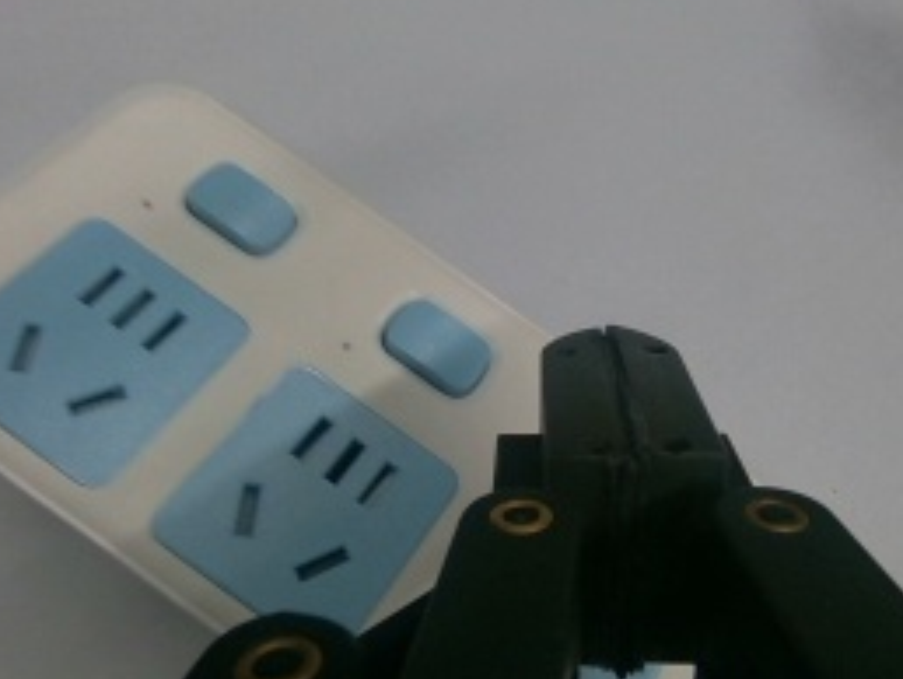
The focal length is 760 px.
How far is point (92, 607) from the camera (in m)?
0.129
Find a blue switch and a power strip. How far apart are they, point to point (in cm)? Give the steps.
Blue switch: at (236, 204), depth: about 13.1 cm
Power strip: at (169, 330), depth: about 12.1 cm
Difference in the image plane: about 2.3 cm
Depth difference = 13.1 - 12.1 = 1.0 cm
Total distance = sqrt(difference in the image plane^2 + depth difference^2) = sqrt(2.3^2 + 1.0^2) = 2.5 cm
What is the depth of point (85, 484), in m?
0.109
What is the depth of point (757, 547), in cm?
6.8
